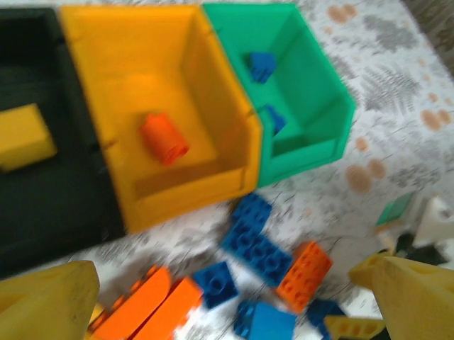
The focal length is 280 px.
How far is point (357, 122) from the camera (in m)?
0.39
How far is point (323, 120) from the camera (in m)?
0.32
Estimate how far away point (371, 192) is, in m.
0.35
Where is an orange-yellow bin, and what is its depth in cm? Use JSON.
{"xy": [145, 59], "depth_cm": 28.5}
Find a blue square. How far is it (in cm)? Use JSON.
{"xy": [213, 279], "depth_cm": 23.3}
